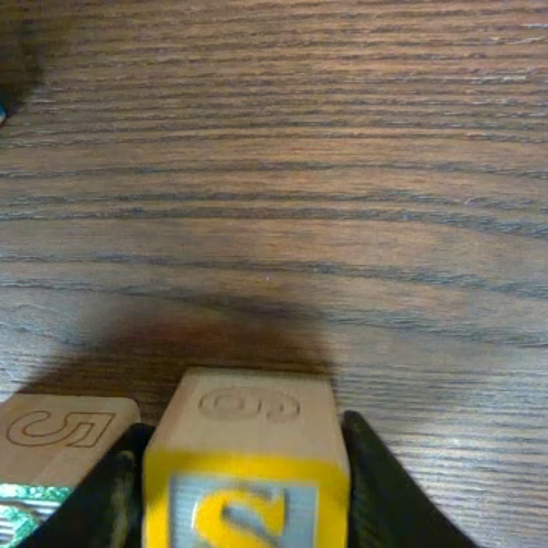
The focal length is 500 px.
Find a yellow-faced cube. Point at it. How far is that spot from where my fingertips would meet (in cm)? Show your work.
Where the fingertips would meet: pixel (227, 449), depth ≈ 9.5 cm
Yellow-faced cube: pixel (247, 466), depth ≈ 7.4 cm
Ahead = object depth − fingertip depth = 7.4 − 9.5 = -2.1 cm
Right of the fingertips ≈ 0.3 cm
Down from the fingertips ≈ -0.5 cm
Straight-line distance = √(ahead² + right² + down²) = √((-2.1)² + 0.3² + (-0.5)²) = 2.2 cm
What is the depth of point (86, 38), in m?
0.092
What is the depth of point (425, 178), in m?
0.091
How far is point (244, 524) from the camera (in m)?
0.075
